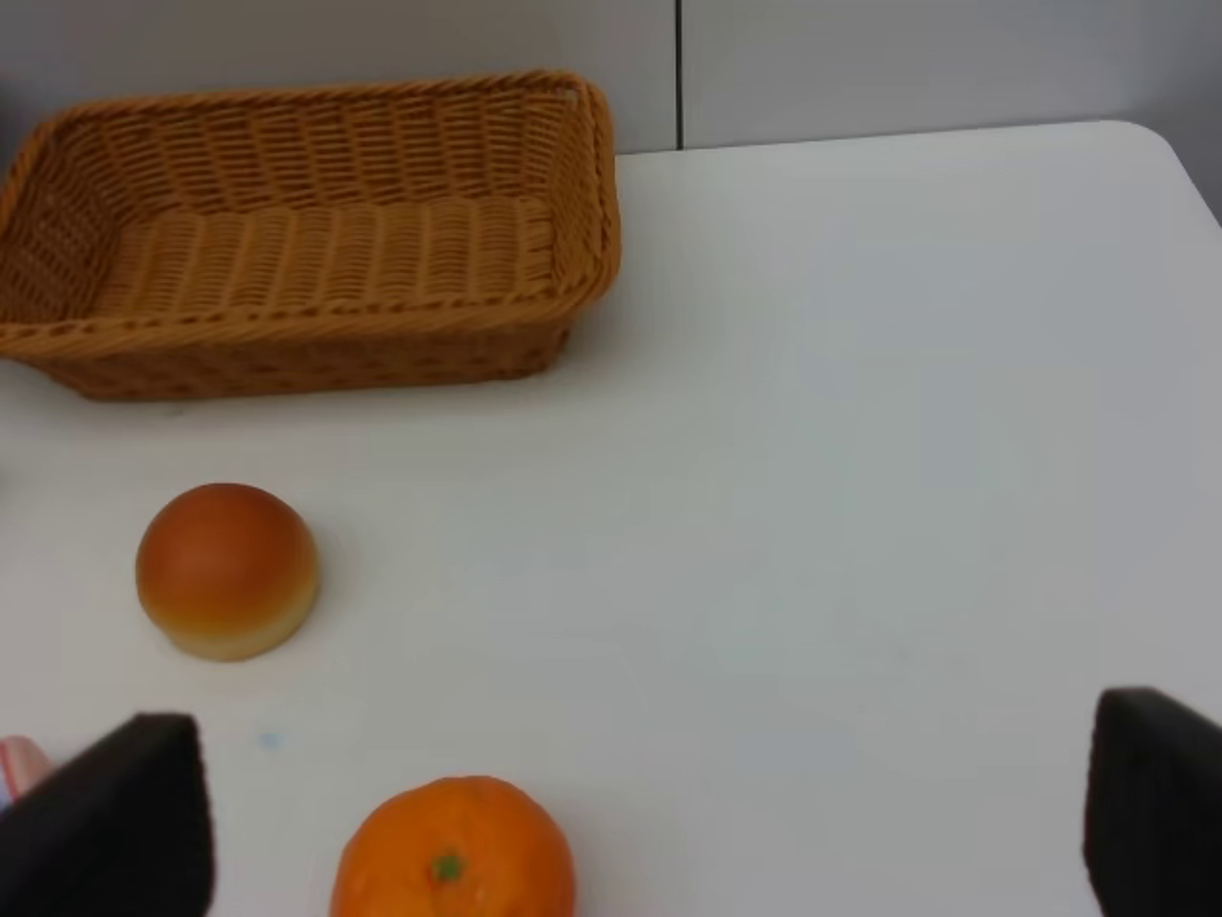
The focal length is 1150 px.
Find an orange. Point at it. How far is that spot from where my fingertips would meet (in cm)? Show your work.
Where the fingertips would meet: at (651, 761), depth: about 12.0 cm
Orange: at (455, 849), depth: about 32.3 cm
Forward = object depth - fingertip depth = 32.3 - 12.0 = 20.3 cm
Right of the fingertips: about -4.7 cm
Down from the fingertips: about 7.6 cm
Total distance = sqrt(forward^2 + right^2 + down^2) = sqrt(20.3^2 + (-4.7)^2 + 7.6^2) = 22.2 cm
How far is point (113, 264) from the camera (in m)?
0.619
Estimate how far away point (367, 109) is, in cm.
61.2
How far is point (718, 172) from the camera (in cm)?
65.7
